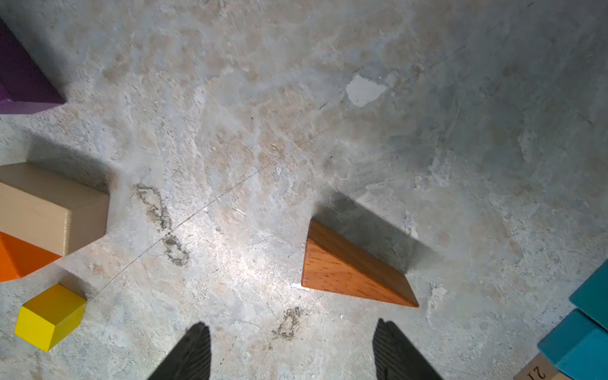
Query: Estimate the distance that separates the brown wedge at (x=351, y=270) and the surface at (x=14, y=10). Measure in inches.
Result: 8.8
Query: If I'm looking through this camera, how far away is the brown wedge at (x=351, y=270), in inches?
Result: 5.5
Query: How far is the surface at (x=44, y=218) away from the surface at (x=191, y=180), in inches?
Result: 3.1
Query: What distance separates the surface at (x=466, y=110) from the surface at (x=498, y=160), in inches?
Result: 1.2
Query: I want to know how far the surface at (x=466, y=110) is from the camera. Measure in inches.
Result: 5.8
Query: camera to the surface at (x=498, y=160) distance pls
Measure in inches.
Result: 5.9
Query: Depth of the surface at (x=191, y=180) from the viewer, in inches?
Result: 6.2
